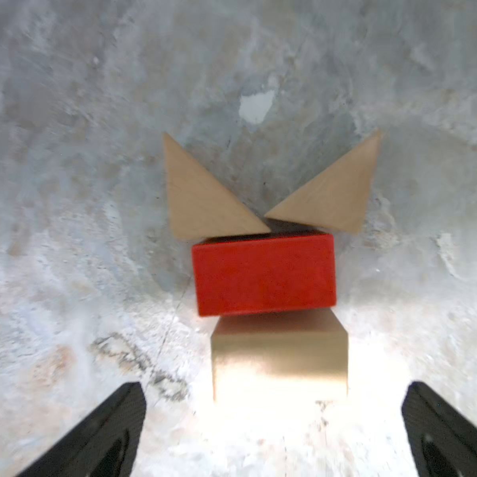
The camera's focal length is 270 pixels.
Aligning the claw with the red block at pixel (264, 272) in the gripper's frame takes 0.3 centimeters left and 2.7 centimeters up.
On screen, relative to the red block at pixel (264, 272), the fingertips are lower.
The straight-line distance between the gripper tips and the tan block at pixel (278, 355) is 2.2 centimeters.
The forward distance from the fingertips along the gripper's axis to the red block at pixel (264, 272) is 3.3 centimeters.
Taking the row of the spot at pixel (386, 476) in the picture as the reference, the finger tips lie above it.
